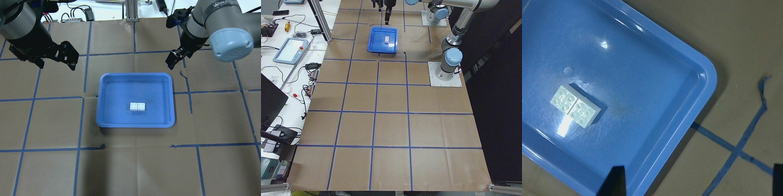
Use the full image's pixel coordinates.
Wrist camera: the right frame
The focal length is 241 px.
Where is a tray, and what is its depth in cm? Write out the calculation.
Position in the image: (643, 61)
Edges: (527, 157), (629, 6)
Size in the image = √((629 − 527)² + (157 − 6)²) = 182 px
True size ≈ 26.6 cm
Depth = focal length × true size / size in the image = 241 × 26.6 / 182 = 35.2 cm
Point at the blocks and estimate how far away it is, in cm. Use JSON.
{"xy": [576, 106], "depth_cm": 35.3}
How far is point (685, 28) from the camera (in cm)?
35.0
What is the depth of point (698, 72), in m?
0.345
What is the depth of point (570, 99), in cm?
35.4
